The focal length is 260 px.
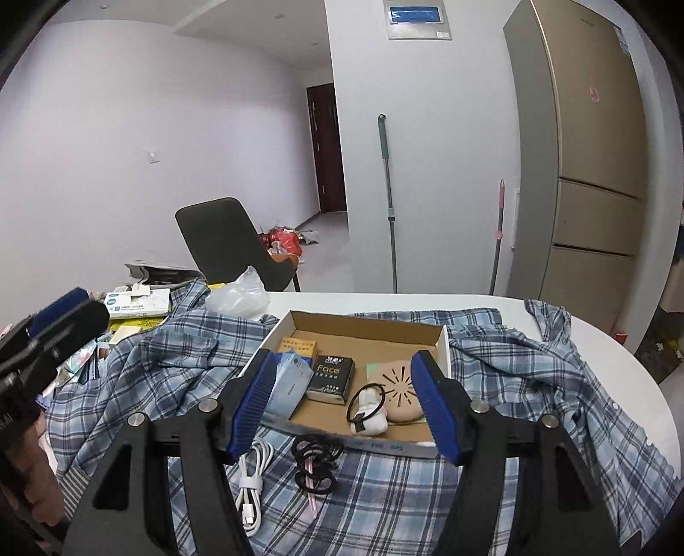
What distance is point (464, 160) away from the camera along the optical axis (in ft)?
3.633

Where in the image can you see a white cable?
(254, 483)

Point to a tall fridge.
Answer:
(581, 171)

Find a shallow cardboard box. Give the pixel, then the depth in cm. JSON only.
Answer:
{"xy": [372, 325], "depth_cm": 38.0}

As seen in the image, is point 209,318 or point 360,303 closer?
point 209,318

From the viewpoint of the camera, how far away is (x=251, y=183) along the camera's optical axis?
8.300 ft

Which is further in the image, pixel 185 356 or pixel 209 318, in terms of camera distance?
pixel 209 318

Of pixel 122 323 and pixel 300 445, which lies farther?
pixel 122 323

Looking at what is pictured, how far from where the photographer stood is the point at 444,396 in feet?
0.260

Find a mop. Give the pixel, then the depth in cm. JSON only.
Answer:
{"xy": [383, 139], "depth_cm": 116.6}

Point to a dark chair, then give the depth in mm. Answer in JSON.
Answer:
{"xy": [230, 240], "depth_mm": 984}

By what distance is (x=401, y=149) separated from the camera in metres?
1.184

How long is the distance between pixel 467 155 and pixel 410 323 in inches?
45.22

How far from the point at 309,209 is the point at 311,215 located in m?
0.094

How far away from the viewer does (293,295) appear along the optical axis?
0.550 metres

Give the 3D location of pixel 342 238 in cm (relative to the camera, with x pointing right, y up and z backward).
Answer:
(1.8, 56.5, -314.7)

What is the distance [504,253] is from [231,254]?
54.45 inches

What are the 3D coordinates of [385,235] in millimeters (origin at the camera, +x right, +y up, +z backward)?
(247, 280, -1424)

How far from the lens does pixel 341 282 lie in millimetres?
2193

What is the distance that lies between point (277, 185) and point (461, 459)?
10.909 ft

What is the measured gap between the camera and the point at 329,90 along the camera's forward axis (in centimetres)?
323.9

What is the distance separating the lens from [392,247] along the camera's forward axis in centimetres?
142.8

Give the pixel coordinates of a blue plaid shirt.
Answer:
[427,505]
